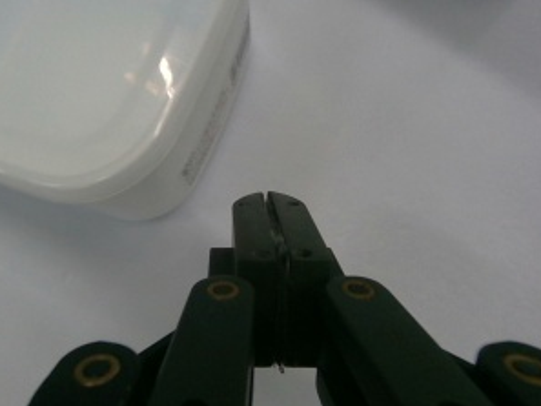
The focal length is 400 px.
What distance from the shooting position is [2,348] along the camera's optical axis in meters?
0.15

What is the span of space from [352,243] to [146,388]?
0.12 meters

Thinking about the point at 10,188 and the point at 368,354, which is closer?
the point at 368,354

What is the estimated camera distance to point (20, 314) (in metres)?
0.15

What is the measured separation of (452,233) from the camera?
16.2 centimetres

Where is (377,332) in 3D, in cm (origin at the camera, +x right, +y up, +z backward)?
(1.7, -2.0, -6.4)

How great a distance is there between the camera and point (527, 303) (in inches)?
6.14

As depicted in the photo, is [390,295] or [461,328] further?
[461,328]

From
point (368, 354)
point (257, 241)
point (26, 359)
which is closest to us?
point (368, 354)

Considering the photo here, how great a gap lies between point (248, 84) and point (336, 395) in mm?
139

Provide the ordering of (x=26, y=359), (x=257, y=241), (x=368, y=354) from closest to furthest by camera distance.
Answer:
(x=368, y=354)
(x=257, y=241)
(x=26, y=359)

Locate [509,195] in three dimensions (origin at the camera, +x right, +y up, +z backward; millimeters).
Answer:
(94, 3, -165)

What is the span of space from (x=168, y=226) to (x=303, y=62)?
3.70 inches

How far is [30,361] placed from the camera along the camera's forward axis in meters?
0.15

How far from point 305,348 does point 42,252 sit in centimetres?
13.2

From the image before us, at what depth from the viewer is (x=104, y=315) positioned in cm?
15.5

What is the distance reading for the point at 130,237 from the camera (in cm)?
16.2

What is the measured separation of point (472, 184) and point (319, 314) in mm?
116

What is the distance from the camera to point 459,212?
6.45 inches

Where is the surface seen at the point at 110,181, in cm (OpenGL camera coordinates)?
(-4.1, 0.6, -9.9)

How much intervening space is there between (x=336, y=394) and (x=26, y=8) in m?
0.13

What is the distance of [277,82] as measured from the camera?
0.582 ft

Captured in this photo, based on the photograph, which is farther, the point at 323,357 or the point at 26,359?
the point at 26,359
